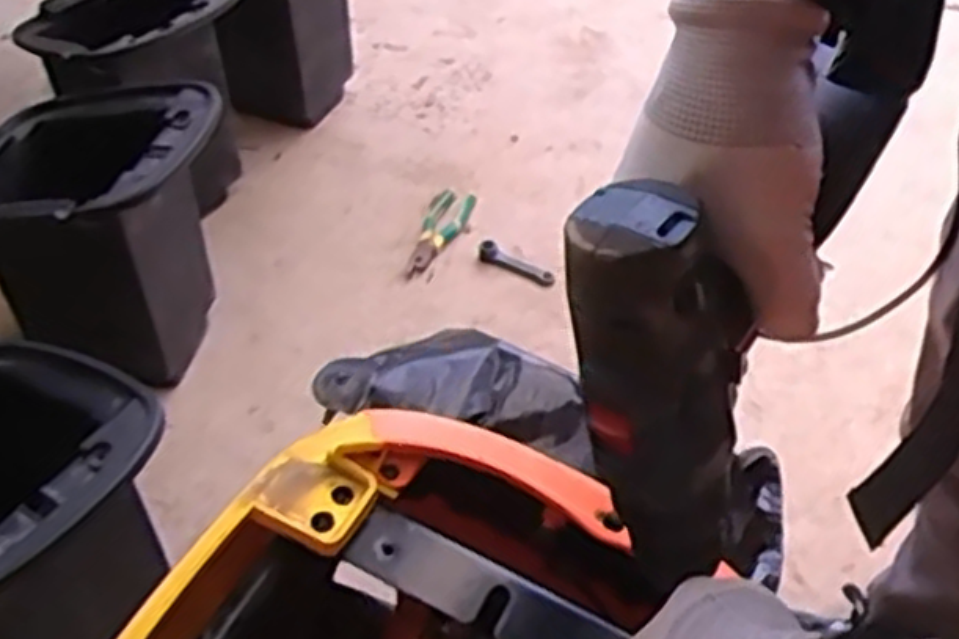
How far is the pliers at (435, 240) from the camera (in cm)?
156.0
